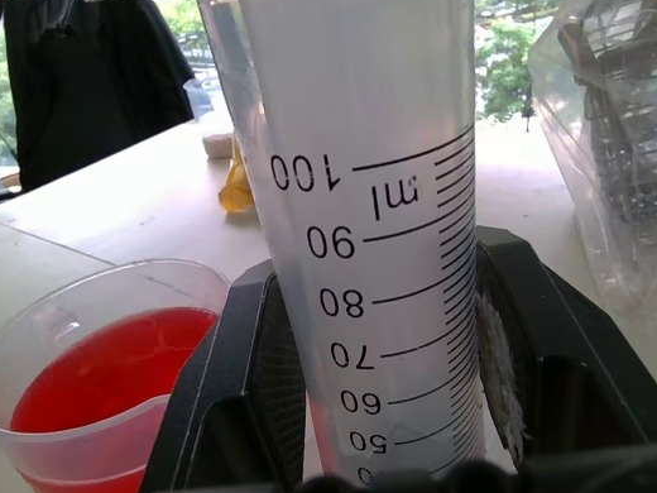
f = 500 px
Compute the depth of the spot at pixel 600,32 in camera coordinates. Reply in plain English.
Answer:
Roughly 0.284 meters from the viewpoint.
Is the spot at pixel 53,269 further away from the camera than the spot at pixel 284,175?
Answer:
yes
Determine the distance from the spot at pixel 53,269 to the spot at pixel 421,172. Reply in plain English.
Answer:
My estimate is 0.447 meters.
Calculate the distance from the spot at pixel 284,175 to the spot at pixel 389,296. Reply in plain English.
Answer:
~0.022 meters
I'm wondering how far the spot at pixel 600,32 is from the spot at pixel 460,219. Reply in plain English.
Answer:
Estimated: 0.283 meters.
